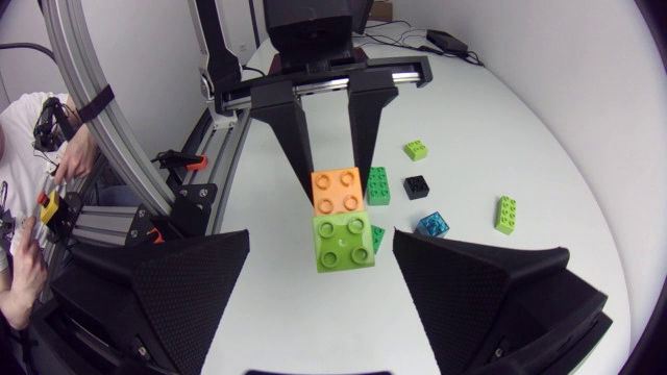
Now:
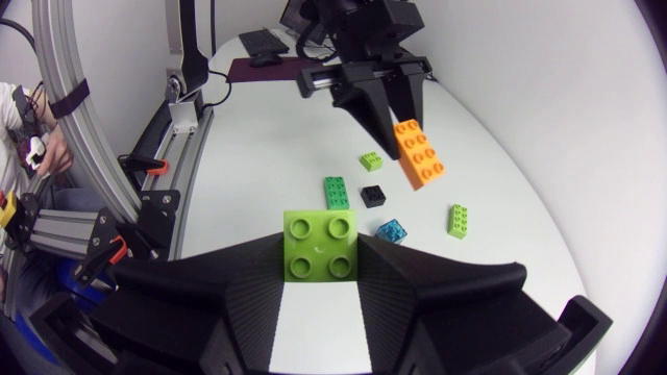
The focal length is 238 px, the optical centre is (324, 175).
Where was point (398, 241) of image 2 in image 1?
[440, 235]
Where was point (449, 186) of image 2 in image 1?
[497, 176]
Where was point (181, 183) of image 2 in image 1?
[219, 177]
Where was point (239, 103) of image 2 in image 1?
hidden
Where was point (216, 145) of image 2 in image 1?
[256, 139]
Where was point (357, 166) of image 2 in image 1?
[401, 155]
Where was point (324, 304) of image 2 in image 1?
[356, 301]
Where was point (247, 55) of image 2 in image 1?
hidden
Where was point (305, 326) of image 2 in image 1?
[334, 323]
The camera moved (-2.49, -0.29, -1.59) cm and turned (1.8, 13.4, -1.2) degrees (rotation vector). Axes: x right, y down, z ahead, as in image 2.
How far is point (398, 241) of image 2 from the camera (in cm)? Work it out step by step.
In image 1: (440, 235)
Lens distortion: too large to triangulate
Estimated depth ≈ 31.7 cm
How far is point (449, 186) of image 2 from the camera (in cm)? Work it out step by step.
In image 1: (497, 176)
Lens distortion: too large to triangulate
Estimated depth ≈ 46.0 cm
